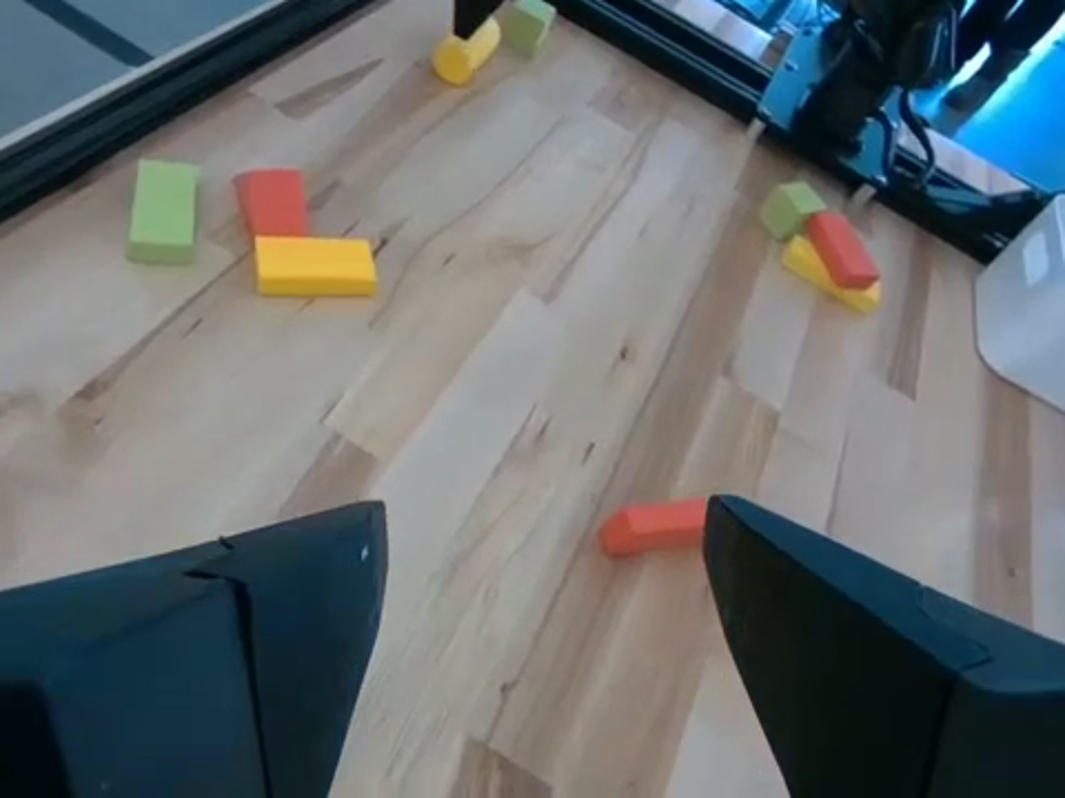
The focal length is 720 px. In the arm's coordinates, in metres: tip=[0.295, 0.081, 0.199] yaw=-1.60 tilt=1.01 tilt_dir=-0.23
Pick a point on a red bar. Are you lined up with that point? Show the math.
Red bar: at (657, 526)
Going straight down, the gripper lands at: (343, 768)
Offset right in the image ≈ 0.130 m
Offset up in the image ≈ 0.106 m
Image right, in the arm's axes = (cos(yaw), sin(yaw)) = (cos(-1.60), sin(-1.60)) = (-0.029, -1.000)
Image up, in the arm's axes = (-sin(yaw), cos(yaw)) = (1.000, -0.029)
Move = offset right * image right + offset up * image up = 0.130 * (-0.029, -1.000) + 0.106 * (1.000, -0.029) = (0.102, -0.133) m
New position = tip + move = (0.295, 0.081) + (0.102, -0.133) = (0.397, -0.052) m
Distance to move = sqrt(0.102^2 + (-0.133)^2) = 0.168 m
Lined up (within 0.02 m)? 0.168 >= 0.02, so no
